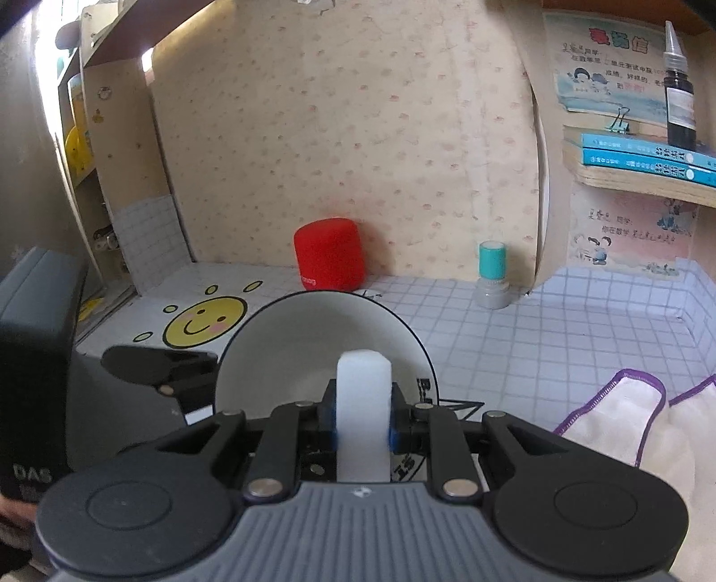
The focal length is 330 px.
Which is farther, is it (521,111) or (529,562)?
(521,111)

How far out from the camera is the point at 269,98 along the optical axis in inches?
13.73

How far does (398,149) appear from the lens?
327 mm

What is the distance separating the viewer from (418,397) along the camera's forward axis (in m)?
0.173

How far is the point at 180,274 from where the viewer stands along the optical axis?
0.563 metres

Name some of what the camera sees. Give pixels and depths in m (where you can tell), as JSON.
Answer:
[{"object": "red speaker", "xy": [329, 252], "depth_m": 0.368}, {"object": "sun sticker", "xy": [203, 320], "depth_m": 0.396}, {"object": "white sponge", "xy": [364, 402], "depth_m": 0.104}, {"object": "teal-capped bottle", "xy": [492, 275], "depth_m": 0.307}, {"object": "dark bottle", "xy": [680, 97]}, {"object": "shelf", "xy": [635, 183], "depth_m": 0.133}]

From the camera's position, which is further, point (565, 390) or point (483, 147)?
point (483, 147)

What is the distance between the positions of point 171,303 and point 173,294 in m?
0.036

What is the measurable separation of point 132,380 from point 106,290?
63.6 centimetres

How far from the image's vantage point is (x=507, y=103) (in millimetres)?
245

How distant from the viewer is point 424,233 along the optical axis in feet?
1.222

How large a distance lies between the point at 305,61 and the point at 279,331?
0.324 m

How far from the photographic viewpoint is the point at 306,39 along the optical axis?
286mm

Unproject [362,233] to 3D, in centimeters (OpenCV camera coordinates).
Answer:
(0.1, -9.7, 41.1)

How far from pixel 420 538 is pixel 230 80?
512 mm

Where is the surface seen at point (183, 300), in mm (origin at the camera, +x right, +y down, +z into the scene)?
(-274, -15, 459)

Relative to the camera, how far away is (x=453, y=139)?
0.964ft

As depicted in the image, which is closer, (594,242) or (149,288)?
(594,242)
